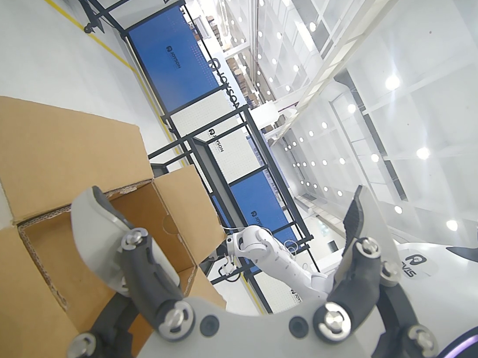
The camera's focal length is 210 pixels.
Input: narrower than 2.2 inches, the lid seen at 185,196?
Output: no
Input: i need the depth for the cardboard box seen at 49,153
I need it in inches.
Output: 8.5 inches
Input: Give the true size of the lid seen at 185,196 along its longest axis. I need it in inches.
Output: 8.9 inches
